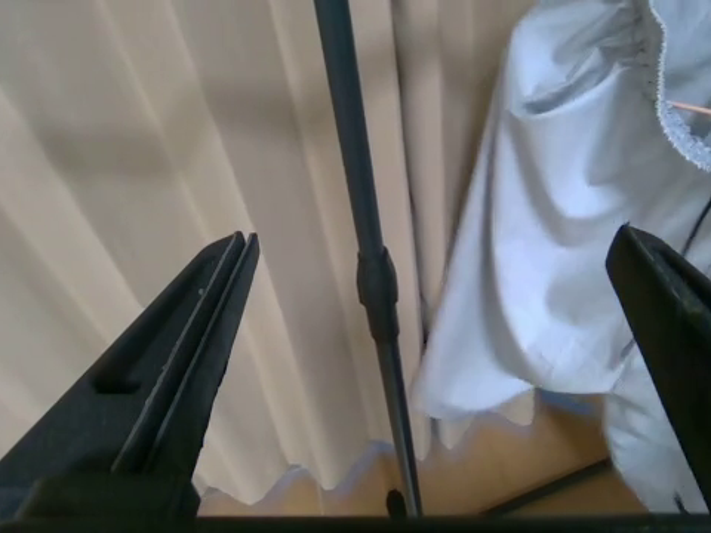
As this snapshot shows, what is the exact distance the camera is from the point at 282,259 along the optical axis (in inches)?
27.44

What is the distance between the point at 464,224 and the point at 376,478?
0.686 m

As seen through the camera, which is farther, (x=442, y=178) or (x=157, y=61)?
(x=442, y=178)

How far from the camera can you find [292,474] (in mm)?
1124

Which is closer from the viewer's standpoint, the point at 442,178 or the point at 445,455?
the point at 442,178

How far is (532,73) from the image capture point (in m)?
0.542

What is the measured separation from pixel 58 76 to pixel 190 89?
4.69 inches

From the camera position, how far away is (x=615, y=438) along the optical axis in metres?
0.755

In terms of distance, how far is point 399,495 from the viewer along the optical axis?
3.424ft

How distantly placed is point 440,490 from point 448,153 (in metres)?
0.782

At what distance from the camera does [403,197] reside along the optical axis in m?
0.690

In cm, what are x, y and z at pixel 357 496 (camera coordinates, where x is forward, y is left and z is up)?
(107.2, -0.4, -52.0)

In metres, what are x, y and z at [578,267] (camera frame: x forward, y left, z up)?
(0.626, -0.302, -0.001)

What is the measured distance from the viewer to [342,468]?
43.49 inches

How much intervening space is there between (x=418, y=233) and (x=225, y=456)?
0.601 m

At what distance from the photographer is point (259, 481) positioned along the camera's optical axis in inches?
41.89

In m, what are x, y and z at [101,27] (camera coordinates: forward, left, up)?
(0.466, 0.239, 0.226)

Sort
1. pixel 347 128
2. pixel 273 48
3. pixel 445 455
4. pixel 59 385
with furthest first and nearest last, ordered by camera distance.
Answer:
1. pixel 445 455
2. pixel 59 385
3. pixel 273 48
4. pixel 347 128

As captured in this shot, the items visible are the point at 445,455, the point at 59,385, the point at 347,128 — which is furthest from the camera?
the point at 445,455

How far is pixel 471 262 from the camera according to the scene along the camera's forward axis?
743 millimetres

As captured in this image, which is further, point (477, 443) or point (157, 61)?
point (477, 443)

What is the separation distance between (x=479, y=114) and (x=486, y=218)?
0.156 metres

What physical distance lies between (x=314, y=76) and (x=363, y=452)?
2.809 feet
